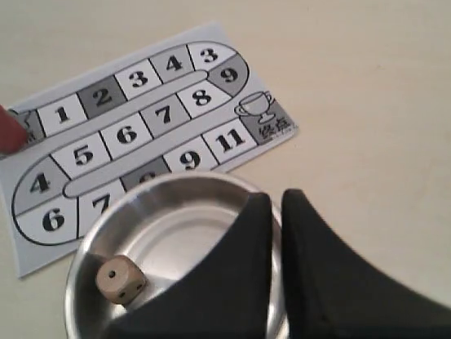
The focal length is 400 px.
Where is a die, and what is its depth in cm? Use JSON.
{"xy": [119, 280], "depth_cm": 32.2}
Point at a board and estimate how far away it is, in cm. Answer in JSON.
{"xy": [131, 127], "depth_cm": 44.5}
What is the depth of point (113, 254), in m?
0.354
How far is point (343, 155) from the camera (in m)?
0.411
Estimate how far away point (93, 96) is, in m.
0.472
